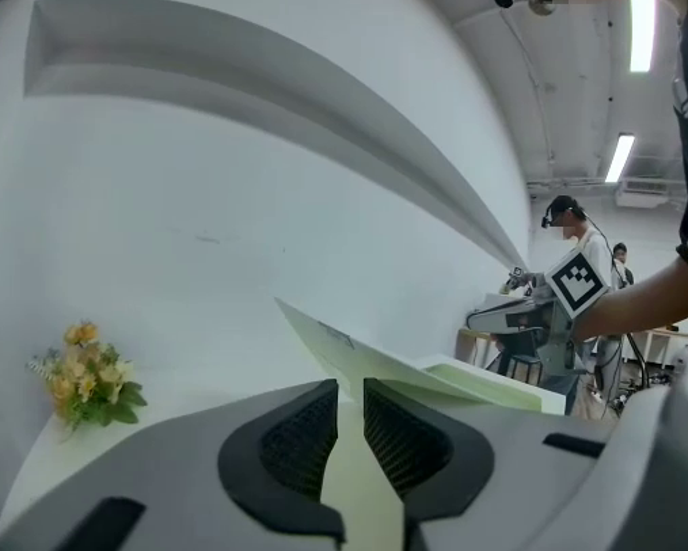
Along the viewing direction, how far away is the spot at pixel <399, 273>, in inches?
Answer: 30.4 inches
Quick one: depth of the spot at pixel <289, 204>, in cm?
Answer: 49.1 centimeters
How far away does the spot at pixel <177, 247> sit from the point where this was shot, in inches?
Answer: 13.8 inches
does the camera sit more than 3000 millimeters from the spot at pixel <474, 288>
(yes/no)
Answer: no
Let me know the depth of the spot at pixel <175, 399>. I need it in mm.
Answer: 349 millimeters
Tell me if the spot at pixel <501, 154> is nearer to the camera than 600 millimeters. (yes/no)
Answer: no
